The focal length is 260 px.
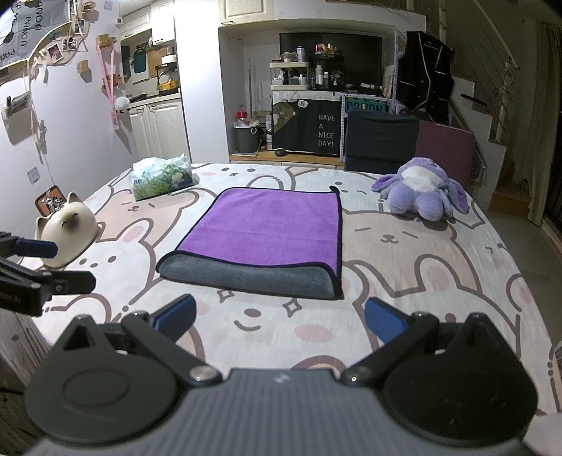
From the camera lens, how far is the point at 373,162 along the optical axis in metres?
1.281

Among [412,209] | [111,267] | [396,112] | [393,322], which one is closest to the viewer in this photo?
[393,322]

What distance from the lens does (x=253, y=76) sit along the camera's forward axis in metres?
2.250

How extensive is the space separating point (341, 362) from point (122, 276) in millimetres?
392

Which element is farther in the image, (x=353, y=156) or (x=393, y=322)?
(x=353, y=156)

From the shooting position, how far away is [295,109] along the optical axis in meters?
2.059

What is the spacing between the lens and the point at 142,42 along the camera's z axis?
212.0 centimetres

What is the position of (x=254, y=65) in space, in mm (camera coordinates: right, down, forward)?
(-262, -1712, 2173)

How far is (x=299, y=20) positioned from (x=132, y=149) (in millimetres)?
1602

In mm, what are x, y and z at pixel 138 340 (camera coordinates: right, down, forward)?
(-46, 33, 70)

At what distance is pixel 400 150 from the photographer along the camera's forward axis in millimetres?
1214

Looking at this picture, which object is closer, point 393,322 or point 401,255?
point 393,322

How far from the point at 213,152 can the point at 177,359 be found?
2.547 metres

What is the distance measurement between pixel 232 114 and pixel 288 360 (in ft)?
7.909

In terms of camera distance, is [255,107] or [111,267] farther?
[255,107]

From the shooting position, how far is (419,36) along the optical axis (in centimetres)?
130.0

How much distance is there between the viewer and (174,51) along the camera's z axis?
79.61 inches

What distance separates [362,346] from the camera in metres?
0.304

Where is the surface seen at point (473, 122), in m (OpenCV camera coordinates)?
(1.618, -0.976, 1.593)

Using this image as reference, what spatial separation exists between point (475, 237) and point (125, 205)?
889 millimetres

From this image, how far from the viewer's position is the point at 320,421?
0.042m

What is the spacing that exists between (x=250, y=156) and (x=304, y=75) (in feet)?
2.973

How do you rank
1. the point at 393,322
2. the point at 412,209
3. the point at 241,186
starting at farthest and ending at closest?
the point at 241,186
the point at 412,209
the point at 393,322
